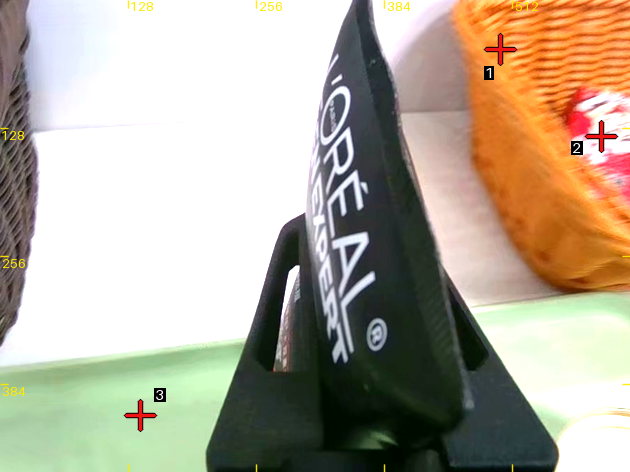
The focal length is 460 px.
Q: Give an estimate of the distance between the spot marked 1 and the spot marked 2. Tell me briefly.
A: approx 8.9cm
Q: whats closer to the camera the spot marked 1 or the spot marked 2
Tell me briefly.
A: It's the spot marked 1.
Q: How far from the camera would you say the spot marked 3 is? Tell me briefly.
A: Roughly 19.0cm.
